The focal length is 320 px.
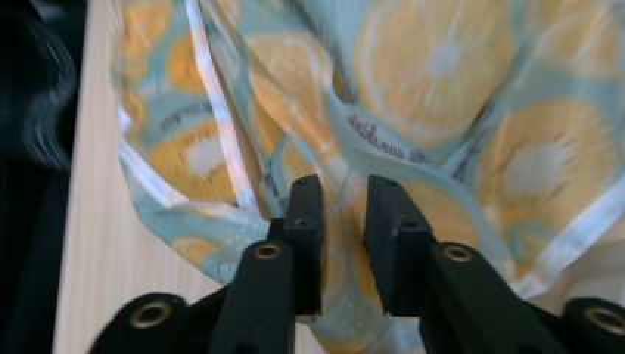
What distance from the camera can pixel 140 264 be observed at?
0.470 ft

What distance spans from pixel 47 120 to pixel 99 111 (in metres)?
0.050

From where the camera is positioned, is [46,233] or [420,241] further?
[46,233]

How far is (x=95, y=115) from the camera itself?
173mm

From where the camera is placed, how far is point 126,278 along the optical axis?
0.466 ft

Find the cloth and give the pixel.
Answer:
(428, 81)

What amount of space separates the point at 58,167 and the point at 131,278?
10.6cm

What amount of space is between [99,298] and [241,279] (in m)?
0.118

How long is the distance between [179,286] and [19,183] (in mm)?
151

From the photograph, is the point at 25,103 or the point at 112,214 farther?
the point at 25,103

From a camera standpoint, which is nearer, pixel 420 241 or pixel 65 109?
pixel 420 241

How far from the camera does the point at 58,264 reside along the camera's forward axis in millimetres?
187

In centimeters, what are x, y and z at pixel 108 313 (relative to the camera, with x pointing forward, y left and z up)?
(13.7, 8.8, -5.9)

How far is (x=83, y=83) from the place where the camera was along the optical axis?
18.2 cm

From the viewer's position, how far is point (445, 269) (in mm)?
63

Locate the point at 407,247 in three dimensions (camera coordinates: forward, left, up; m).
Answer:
(0.074, -0.022, -0.016)

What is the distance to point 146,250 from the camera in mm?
145

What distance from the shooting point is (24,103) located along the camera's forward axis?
206mm
